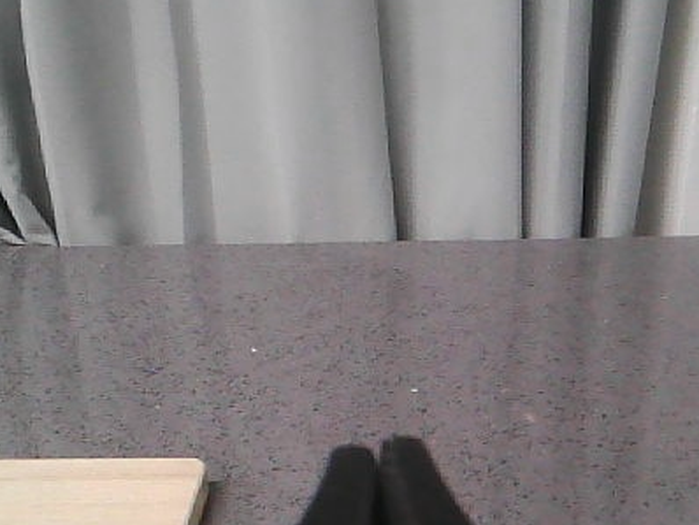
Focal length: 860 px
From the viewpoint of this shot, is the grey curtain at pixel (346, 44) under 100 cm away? yes
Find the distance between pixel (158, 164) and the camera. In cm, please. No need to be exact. Maybe 75 cm.
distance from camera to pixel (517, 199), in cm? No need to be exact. It's roughly 73 cm from the lens.
